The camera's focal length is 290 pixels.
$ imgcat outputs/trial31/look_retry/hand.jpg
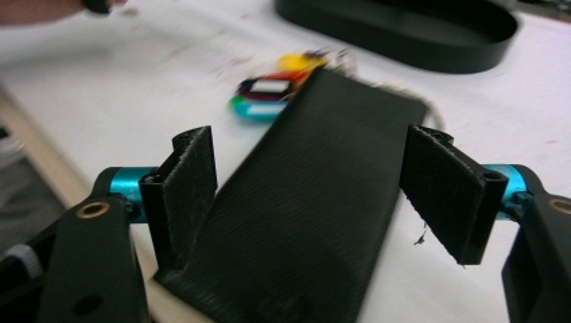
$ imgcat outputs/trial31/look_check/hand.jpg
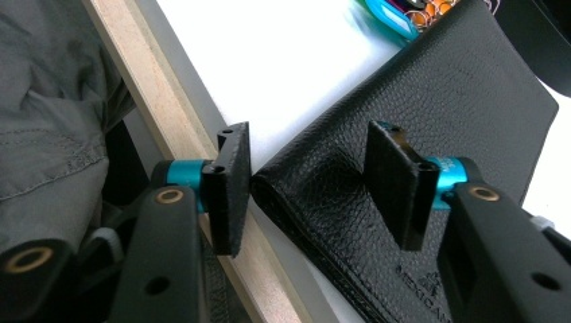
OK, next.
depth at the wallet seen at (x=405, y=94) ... 5.0 inches
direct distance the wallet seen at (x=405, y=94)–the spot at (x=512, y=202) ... 2.8 inches
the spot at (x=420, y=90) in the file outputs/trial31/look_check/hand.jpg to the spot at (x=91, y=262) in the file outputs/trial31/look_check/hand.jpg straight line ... 5.4 inches
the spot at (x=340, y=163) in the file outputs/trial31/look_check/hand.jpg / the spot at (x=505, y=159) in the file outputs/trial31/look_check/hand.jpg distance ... 3.8 inches
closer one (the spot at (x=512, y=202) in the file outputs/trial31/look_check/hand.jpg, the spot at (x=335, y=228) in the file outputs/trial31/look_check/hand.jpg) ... the spot at (x=512, y=202) in the file outputs/trial31/look_check/hand.jpg
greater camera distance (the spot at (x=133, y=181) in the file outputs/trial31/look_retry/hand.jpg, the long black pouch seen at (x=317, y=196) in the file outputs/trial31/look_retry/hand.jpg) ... the long black pouch seen at (x=317, y=196) in the file outputs/trial31/look_retry/hand.jpg
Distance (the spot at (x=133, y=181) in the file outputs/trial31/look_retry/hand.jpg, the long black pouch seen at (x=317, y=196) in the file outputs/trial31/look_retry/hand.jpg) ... 3.9 inches
